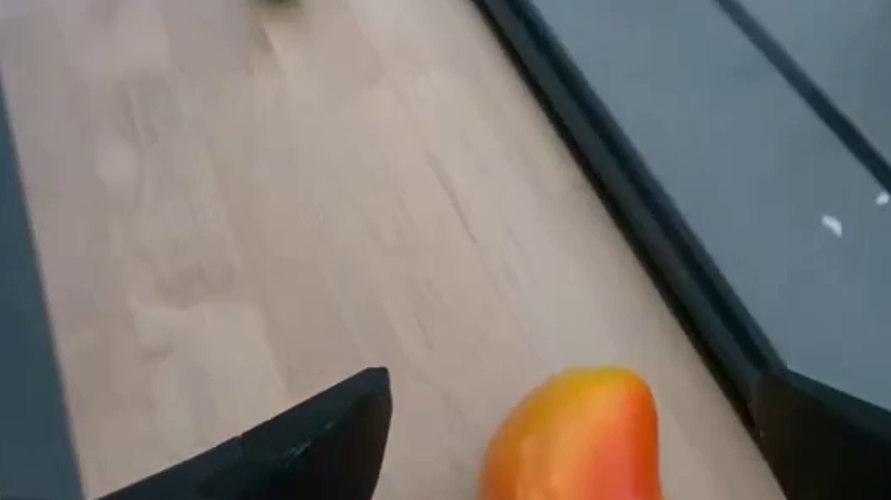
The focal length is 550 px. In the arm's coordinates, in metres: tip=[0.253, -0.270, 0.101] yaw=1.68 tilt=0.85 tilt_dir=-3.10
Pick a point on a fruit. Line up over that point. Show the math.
Fruit: at (584, 485)
Going straight down, the gripper lands at: (537, 452)
Offset right in the picture ~ 0.012 m
Offset up in the picture ~ -0.010 m
Picture right, in the arm's axes = (cos(yaw), sin(yaw)) = (cos(1.68), sin(1.68)) = (-0.109, 0.994)
Picture up, in the arm's axes = (-sin(yaw), cos(yaw)) = (-0.994, -0.109)
Move = offset right * picture right + offset up * picture up = 0.012 * (-0.109, 0.994) + (-0.010) * (-0.994, -0.109) = (0.009, 0.013) m
Goal = tip + move = (0.253, -0.270) + (0.009, 0.013) = (0.262, -0.257) m
Distance to move = sqrt(0.009**2 + 0.013**2) = 0.016 m
Lined up already (within 0.02 m)? 0.016 < 0.02, so yes
